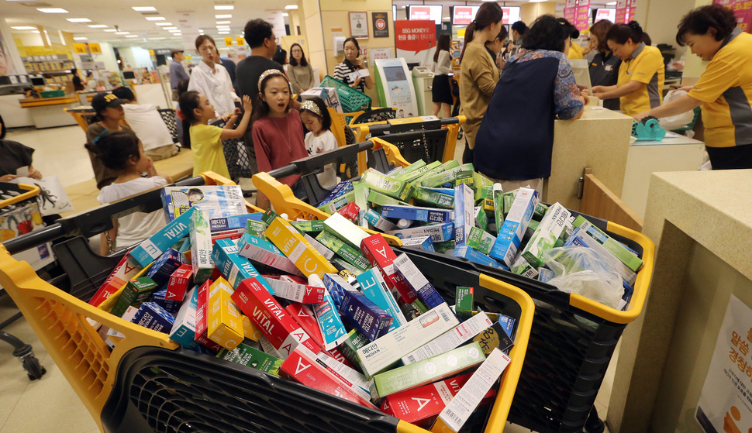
Judging by eye, the toothpaste box seen at (426, 370) is 76.2 cm from the camera.
In this image, the depth of the blue toothpaste box seen at (416, 213) is roughly 119.9 cm.
Comparing the point at (292, 299) with the red toothpaste box seen at (428, 400), the nearer to the camera is the red toothpaste box seen at (428, 400).
Depth comparison of the child with hair band seen at (277, 131) and the plastic bag seen at (585, 273): the farther is the child with hair band.
From where the picture was taken, the point at (168, 238) is about 111.6 cm away.
In camera coordinates, the point at (346, 243) has a depth of 109.1 cm.
